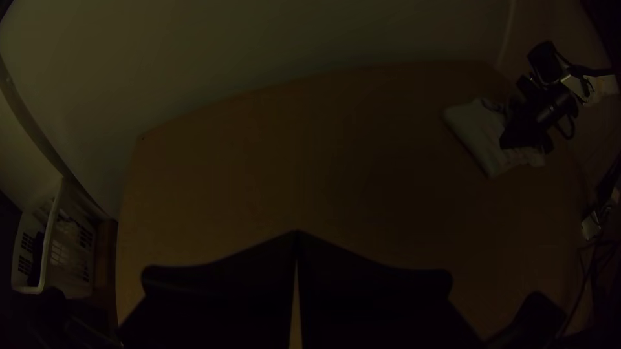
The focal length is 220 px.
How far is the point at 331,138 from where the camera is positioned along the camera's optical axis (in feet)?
1.252

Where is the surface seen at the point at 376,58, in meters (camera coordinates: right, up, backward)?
(0.230, 0.342, -0.548)

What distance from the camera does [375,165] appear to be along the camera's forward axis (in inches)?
13.21

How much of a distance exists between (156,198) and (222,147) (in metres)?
0.159

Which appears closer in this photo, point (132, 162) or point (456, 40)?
point (132, 162)

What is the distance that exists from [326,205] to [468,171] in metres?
0.260

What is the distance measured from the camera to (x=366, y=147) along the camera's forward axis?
361mm

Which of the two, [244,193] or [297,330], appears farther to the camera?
[244,193]

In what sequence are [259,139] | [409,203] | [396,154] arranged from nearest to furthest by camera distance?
[409,203], [396,154], [259,139]

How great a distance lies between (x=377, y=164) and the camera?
1.103ft

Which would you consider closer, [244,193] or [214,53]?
[244,193]

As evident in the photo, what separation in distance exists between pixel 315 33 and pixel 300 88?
14.6cm

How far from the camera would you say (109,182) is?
54.7 cm

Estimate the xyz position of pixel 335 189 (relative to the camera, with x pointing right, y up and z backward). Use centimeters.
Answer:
(5.5, -1.8, -31.6)

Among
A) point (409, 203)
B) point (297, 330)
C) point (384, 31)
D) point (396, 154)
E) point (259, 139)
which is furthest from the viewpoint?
point (384, 31)

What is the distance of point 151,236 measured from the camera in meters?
0.299

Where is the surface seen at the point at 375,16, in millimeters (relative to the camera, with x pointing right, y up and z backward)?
(204, 416, -440)

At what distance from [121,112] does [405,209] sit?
632mm

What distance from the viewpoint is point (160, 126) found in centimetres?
48.8

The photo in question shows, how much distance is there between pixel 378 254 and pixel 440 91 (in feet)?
1.562

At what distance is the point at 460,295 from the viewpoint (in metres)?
0.192

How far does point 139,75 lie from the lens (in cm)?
36.9

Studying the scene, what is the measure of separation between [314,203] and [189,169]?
9.35 inches
